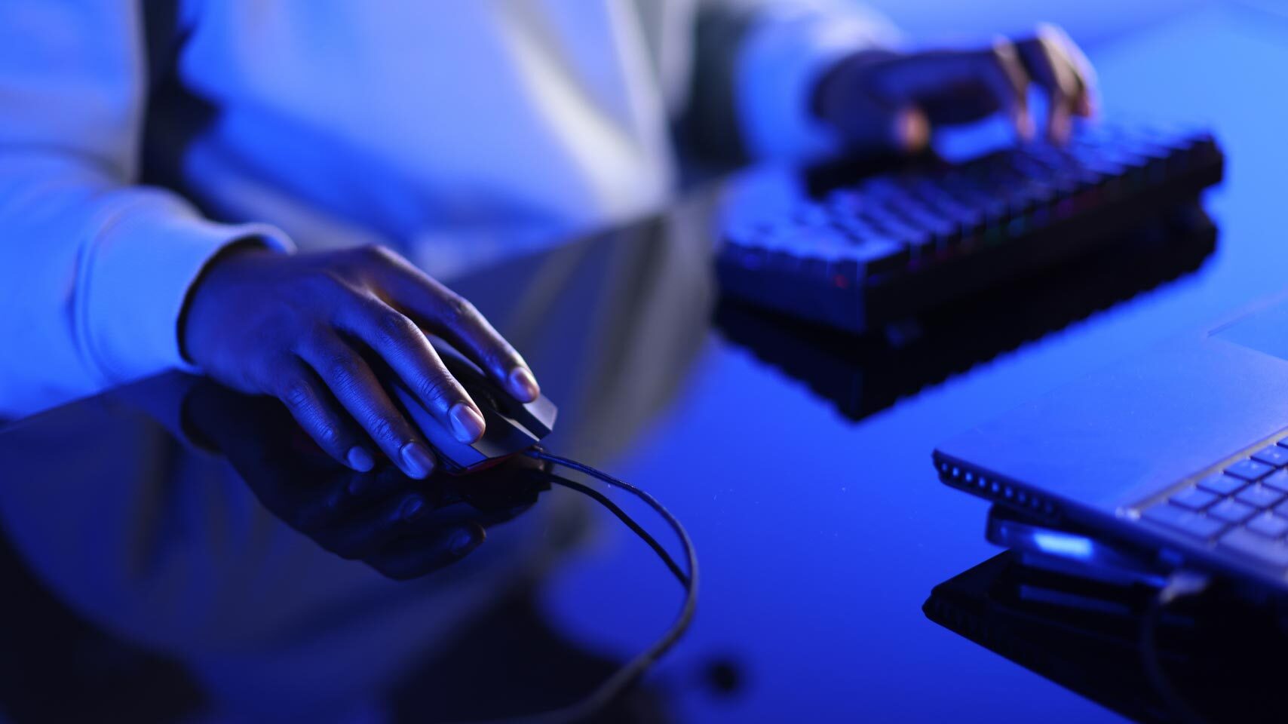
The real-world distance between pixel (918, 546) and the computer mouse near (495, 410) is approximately 8.0 inches.
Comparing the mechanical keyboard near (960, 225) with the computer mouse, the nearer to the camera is the computer mouse.
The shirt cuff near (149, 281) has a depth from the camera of 38.8 inches.
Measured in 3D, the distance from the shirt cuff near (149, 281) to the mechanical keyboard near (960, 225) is 17.3 inches.
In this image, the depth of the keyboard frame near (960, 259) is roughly 40.5 inches.
